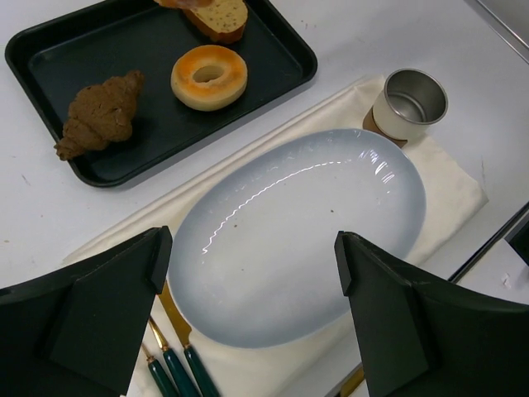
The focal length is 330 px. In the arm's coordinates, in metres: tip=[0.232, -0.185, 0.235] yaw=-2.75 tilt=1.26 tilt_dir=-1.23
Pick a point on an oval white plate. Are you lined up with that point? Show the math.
Oval white plate: pixel (254, 280)
Where the gripper would land if lowered vertically: (228, 288)
Gap right in the picture ~ 0.028 m
Gap up in the picture ~ 0.009 m
Picture right, in the arm's axes = (cos(yaw), sin(yaw)) = (cos(-2.75), sin(-2.75)) = (-0.924, -0.382)
Picture up, in the arm's axes = (-sin(yaw), cos(yaw)) = (0.382, -0.924)
Move = gap right * picture right + gap up * picture up = 0.028 * (-0.924, -0.382) + 0.009 * (0.382, -0.924) = (-0.022, -0.019) m
Goal = tip + move = (0.232, -0.185) + (-0.022, -0.019) = (0.210, -0.204) m
Distance to move = sqrt((-0.022)**2 + (-0.019)**2) = 0.029 m
Lined up (within 0.02 m)? 0.029 >= 0.02, so no
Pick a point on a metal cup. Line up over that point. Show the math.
Metal cup: pixel (412, 102)
Where the gripper would land if lowered vertically: (228, 288)
Gap right in the picture ~ 0.224 m
Gap up in the picture ~ 0.232 m
Picture right, in the arm's axes = (cos(yaw), sin(yaw)) = (cos(-2.75), sin(-2.75)) = (-0.924, -0.382)
Picture up, in the arm's axes = (-sin(yaw), cos(yaw)) = (0.382, -0.924)
Move = gap right * picture right + gap up * picture up = 0.224 * (-0.924, -0.382) + 0.232 * (0.382, -0.924) = (-0.118, -0.300) m
Goal = tip + move = (0.232, -0.185) + (-0.118, -0.300) = (0.114, -0.485) m
Distance to move = sqrt((-0.118)**2 + (-0.300)**2) = 0.322 m
Lined up before moving (within 0.02 m)? 0.322 >= 0.02, so no
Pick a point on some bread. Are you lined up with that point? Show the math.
Bread: pixel (221, 21)
Where the gripper would land if lowered vertically: (228, 288)
Gap right in the picture ~ -0.027 m
Gap up in the picture ~ 0.351 m
Picture right, in the arm's axes = (cos(yaw), sin(yaw)) = (cos(-2.75), sin(-2.75)) = (-0.924, -0.382)
Picture up, in the arm's axes = (-sin(yaw), cos(yaw)) = (0.382, -0.924)
Move = gap right * picture right + gap up * picture up = -0.027 * (-0.924, -0.382) + 0.351 * (0.382, -0.924) = (0.159, -0.314) m
Goal = tip + move = (0.232, -0.185) + (0.159, -0.314) = (0.391, -0.499) m
Distance to move = sqrt(0.159**2 + (-0.314)**2) = 0.352 m
Lined up (within 0.02 m)? 0.352 >= 0.02, so no
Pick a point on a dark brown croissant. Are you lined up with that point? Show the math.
Dark brown croissant: pixel (102, 111)
Where the gripper would land if lowered vertically: (228, 288)
Gap right in the picture ~ -0.143 m
Gap up in the picture ~ 0.173 m
Picture right, in the arm's axes = (cos(yaw), sin(yaw)) = (cos(-2.75), sin(-2.75)) = (-0.924, -0.382)
Picture up, in the arm's axes = (-sin(yaw), cos(yaw)) = (0.382, -0.924)
Move = gap right * picture right + gap up * picture up = -0.143 * (-0.924, -0.382) + 0.173 * (0.382, -0.924) = (0.198, -0.105) m
Goal = tip + move = (0.232, -0.185) + (0.198, -0.105) = (0.430, -0.290) m
Distance to move = sqrt(0.198**2 + (-0.105)**2) = 0.224 m
Lined up (within 0.02 m)? 0.224 >= 0.02, so no
